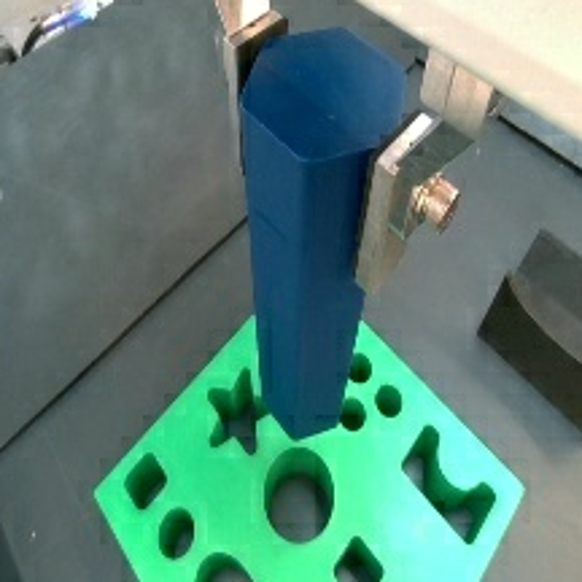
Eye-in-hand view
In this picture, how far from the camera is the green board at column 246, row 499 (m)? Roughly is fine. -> 0.31m
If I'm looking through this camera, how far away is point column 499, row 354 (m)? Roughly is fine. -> 0.41m
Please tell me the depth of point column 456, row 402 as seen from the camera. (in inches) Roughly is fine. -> 15in
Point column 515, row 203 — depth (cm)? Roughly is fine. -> 50cm
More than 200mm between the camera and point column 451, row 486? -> yes
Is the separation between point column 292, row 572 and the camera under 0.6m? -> yes
